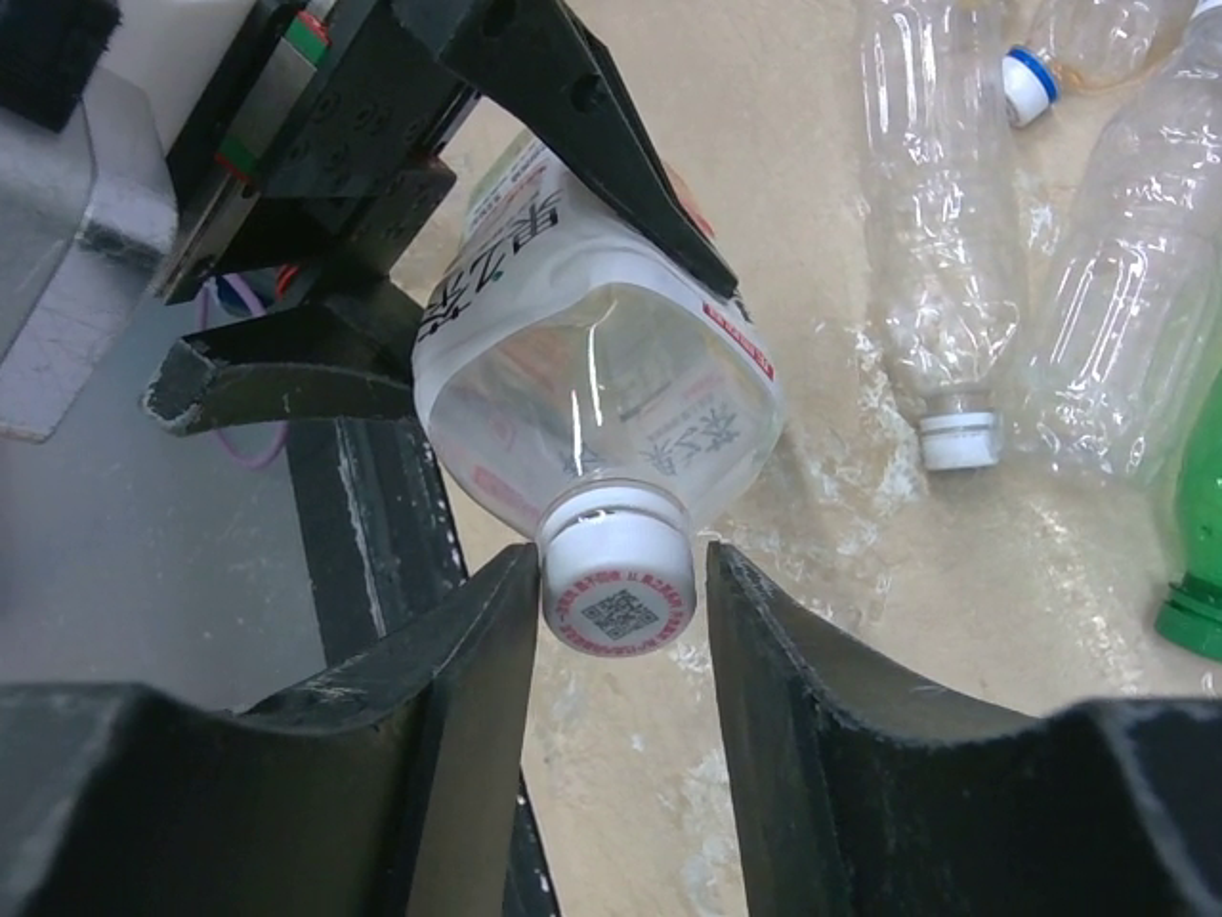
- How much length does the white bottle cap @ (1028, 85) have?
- About 0.029 metres.
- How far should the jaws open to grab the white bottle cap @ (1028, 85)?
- I'd put it at 0.020 metres.
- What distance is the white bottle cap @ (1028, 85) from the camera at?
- It's roughly 0.324 metres from the lens.
